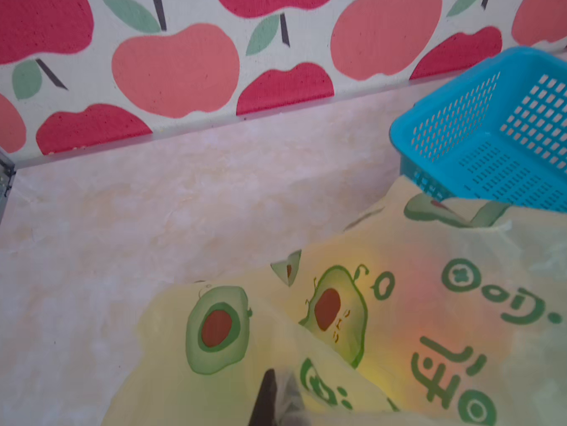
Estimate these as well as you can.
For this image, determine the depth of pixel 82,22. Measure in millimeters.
approx. 359 mm
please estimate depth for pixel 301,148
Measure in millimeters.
approx. 445 mm
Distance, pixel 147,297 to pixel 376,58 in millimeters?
approx. 504 mm
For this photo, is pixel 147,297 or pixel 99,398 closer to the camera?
pixel 99,398
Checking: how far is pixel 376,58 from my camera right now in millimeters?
approx. 500 mm
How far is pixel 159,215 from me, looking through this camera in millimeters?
approx. 389 mm
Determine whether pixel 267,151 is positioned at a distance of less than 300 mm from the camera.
nope
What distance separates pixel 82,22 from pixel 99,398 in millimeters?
approx. 416 mm
